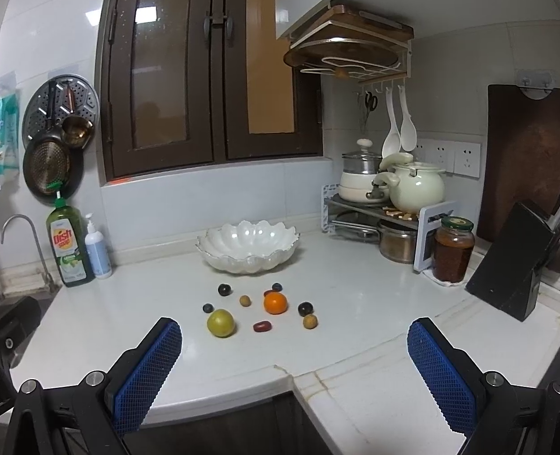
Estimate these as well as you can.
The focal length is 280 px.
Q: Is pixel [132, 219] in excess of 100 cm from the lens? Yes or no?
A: no
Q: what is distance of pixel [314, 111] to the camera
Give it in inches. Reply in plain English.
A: From where the picture was taken, pixel [314, 111] is about 37.3 in away.
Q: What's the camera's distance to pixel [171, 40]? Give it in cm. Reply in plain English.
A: Pixel [171, 40] appears at a camera distance of 70.8 cm.
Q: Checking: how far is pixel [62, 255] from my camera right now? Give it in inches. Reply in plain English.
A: The depth of pixel [62, 255] is 23.4 in.
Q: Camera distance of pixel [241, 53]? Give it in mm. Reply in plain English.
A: In this image, the depth of pixel [241, 53] is roughly 794 mm.
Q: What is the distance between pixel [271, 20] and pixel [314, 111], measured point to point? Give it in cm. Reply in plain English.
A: From pixel [271, 20] to pixel [314, 111] it is 39.3 cm.
